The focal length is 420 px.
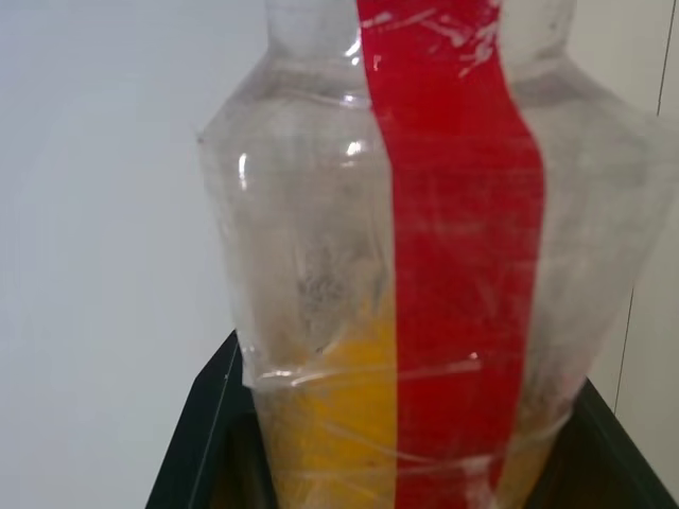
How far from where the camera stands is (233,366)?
0.07 metres

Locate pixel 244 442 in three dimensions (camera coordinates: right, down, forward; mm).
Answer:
(-15, 29, 64)

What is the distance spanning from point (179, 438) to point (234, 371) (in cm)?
1.3

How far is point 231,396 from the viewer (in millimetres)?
66

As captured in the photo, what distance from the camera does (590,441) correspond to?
65 millimetres

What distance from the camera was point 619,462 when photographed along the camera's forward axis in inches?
2.42

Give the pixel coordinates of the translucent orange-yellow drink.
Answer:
[340,403]

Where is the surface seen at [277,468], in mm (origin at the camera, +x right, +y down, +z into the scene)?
(-10, 34, 66)

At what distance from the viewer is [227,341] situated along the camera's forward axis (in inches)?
3.06

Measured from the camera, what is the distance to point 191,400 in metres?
0.07

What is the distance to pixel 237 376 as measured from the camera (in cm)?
6.9

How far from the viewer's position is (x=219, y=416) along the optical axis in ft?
0.21
